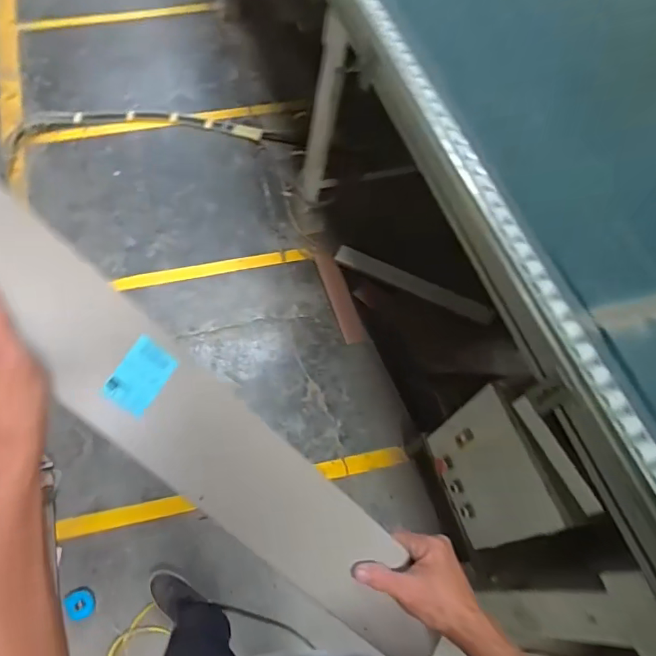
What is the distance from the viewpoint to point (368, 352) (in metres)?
1.787

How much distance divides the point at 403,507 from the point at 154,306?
1.118m

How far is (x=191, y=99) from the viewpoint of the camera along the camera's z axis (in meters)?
2.387

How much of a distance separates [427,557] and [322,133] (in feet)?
4.831

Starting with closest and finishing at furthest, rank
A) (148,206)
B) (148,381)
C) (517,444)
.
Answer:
1. (148,381)
2. (517,444)
3. (148,206)

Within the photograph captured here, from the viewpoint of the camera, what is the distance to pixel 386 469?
1.542 meters

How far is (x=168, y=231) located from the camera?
1.941 metres

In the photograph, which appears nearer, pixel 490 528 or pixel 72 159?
pixel 490 528

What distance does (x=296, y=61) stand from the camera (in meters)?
2.374

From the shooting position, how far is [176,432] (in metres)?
0.388

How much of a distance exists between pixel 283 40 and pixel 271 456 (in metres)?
2.401

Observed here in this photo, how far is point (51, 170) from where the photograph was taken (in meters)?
1.960

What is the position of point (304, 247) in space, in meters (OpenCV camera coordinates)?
(-0.110, -0.310, 1.935)

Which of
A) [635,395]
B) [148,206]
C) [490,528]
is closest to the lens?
[635,395]

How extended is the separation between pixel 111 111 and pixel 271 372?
1.529 metres

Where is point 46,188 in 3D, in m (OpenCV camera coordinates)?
(-1.212, -0.598, 1.929)

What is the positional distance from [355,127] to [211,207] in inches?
25.24

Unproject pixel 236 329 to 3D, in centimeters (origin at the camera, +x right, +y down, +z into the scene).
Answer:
(-34.4, 1.1, 170.8)

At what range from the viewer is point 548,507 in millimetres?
1051

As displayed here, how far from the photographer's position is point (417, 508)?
150.2 centimetres

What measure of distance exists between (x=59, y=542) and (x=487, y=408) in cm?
121.2

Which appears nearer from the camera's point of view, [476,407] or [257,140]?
[476,407]

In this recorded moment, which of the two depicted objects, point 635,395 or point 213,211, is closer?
point 635,395
